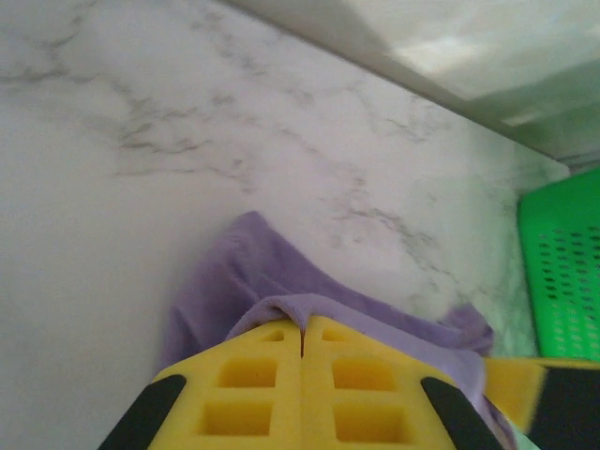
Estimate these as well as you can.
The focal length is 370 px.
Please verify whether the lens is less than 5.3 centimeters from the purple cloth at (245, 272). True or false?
false
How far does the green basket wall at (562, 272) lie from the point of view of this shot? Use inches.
Depth: 11.5 inches.
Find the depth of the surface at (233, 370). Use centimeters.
About 7.3 centimeters.
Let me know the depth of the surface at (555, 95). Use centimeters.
Depth: 28.3 centimeters.
